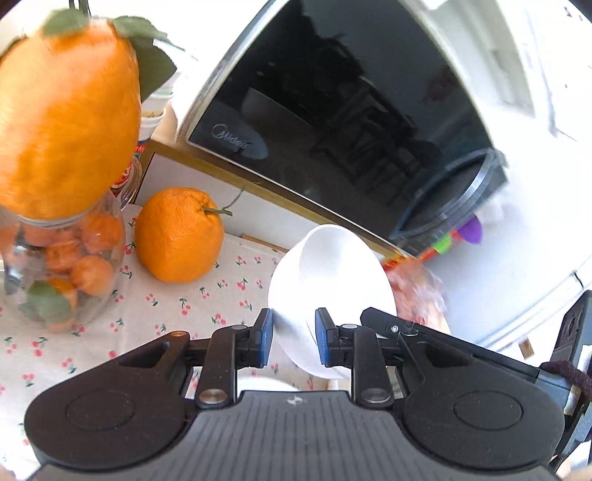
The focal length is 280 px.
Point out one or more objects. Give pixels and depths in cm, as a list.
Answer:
- big orange (180, 235): 22.4 cm

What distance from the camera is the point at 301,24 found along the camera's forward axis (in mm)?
170

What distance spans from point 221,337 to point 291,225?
1.120 ft

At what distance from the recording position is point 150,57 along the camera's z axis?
0.338ft

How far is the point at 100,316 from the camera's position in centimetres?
19.5

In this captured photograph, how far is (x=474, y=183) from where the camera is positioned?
0.330 metres

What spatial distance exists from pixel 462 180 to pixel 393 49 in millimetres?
240

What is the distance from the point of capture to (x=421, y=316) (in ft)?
2.383

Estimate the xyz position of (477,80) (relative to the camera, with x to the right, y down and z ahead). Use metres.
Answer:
(0.286, -0.266, 0.296)

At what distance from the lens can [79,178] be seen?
3.23 inches

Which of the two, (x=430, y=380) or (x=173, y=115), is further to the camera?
(x=173, y=115)

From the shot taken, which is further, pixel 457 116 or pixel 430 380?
pixel 457 116

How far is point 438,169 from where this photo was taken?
0.350 meters

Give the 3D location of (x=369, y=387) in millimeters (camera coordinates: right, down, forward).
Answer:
(19, 35, 63)

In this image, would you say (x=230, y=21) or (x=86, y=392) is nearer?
(x=86, y=392)

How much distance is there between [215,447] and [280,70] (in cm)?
25.3

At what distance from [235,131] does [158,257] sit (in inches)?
5.44

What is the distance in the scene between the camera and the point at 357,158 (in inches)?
11.90
